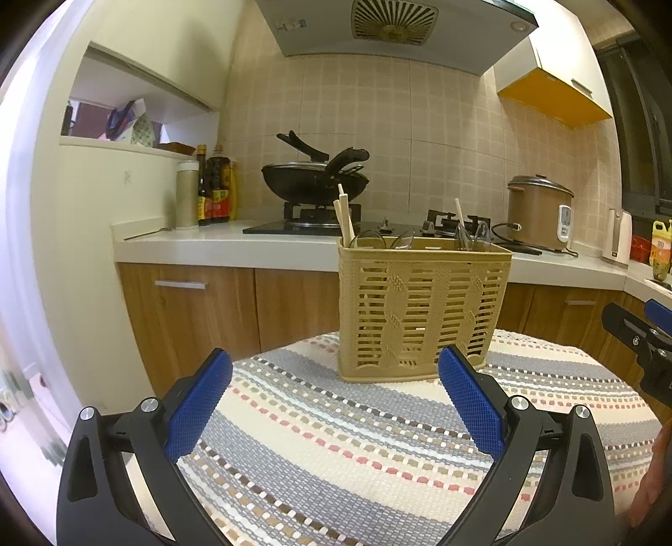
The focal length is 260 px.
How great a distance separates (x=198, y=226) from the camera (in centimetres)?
71.3

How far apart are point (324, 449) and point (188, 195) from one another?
0.709 meters

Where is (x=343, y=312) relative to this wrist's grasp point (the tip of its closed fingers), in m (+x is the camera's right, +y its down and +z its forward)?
(0.007, -0.002, 0.115)

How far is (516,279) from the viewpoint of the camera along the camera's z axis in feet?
1.407

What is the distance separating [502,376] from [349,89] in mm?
1080

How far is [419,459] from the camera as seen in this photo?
162mm

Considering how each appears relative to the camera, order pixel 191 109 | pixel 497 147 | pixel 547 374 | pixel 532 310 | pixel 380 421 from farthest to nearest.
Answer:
pixel 497 147 → pixel 191 109 → pixel 532 310 → pixel 547 374 → pixel 380 421

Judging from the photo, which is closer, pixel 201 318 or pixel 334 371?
pixel 334 371

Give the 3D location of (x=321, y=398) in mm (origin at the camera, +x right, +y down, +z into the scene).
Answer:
(-15, 120, 237)

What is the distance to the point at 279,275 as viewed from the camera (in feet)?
1.515

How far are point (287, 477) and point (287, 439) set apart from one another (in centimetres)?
4.0

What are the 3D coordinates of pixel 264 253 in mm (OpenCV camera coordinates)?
(-125, -44, 441)

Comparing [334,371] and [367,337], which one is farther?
[334,371]

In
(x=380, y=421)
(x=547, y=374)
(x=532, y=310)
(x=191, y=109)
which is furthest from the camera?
(x=191, y=109)

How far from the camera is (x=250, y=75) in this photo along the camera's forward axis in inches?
32.77

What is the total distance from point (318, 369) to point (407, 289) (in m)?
0.139

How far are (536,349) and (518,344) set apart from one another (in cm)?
3.1

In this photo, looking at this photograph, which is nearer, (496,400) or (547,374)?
(496,400)

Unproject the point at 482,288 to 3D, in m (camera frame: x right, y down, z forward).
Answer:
(0.149, 0.011, 0.232)

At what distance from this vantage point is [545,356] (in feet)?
0.865

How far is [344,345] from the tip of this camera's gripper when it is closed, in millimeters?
130

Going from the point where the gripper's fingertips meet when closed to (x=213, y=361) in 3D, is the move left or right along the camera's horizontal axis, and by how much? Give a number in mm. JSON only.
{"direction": "left", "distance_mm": 49}

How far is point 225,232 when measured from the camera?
0.555m

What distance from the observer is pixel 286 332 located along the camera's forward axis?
19.73 inches

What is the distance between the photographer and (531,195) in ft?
2.128

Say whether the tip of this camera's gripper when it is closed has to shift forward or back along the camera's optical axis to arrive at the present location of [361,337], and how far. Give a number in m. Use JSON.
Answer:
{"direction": "forward", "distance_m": 0.117}

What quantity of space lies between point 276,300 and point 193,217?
16.17 inches
